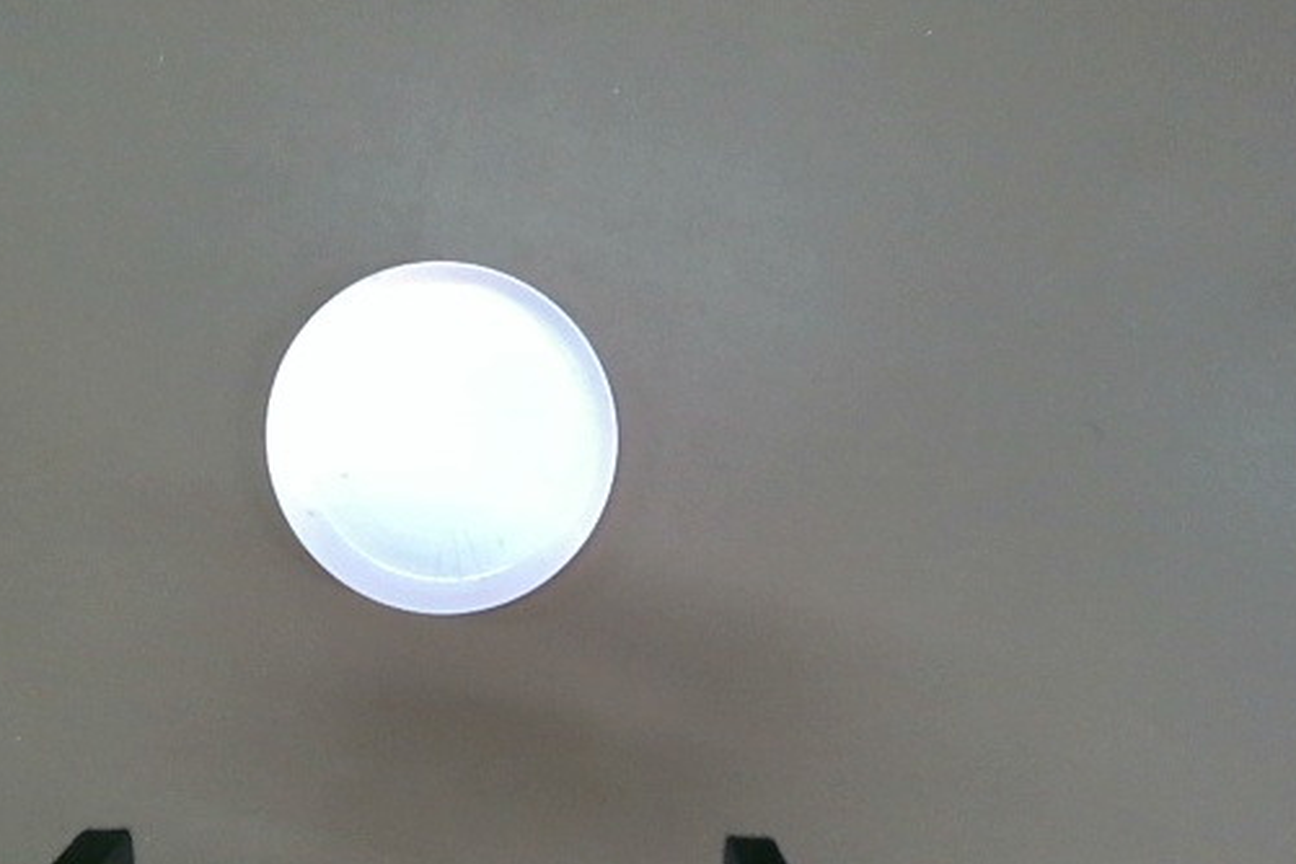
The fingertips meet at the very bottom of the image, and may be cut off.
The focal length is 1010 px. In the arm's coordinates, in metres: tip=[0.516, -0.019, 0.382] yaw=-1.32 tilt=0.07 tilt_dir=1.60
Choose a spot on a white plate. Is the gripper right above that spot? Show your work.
White plate: at (441, 415)
Spot straight below the gripper: (521, 536)
Gap right in the image ≈ -0.042 m
Gap up in the image ≈ 0.065 m
Image right, in the arm's axes = (cos(yaw), sin(yaw)) = (cos(-1.32), sin(-1.32)) = (0.248, -0.969)
Image up, in the arm's axes = (-sin(yaw), cos(yaw)) = (0.969, 0.248)
Move = gap right × image right + gap up × image up = -0.042 × (0.248, -0.969) + 0.065 × (0.969, 0.248) = (0.053, 0.057) m
New position = tip + move = (0.516, -0.019) + (0.053, 0.057) = (0.569, 0.038) m
Length of the move = √(0.053² + 0.057²) = 0.078 m
Lined up (within 0.02 m)? 0.078 ≥ 0.02, so no
